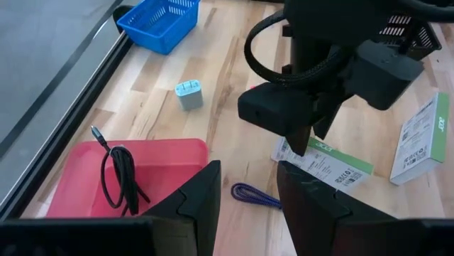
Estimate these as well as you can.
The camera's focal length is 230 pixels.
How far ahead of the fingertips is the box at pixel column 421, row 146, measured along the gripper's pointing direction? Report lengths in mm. 173
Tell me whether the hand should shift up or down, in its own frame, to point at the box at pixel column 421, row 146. down
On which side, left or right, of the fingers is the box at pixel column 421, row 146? right
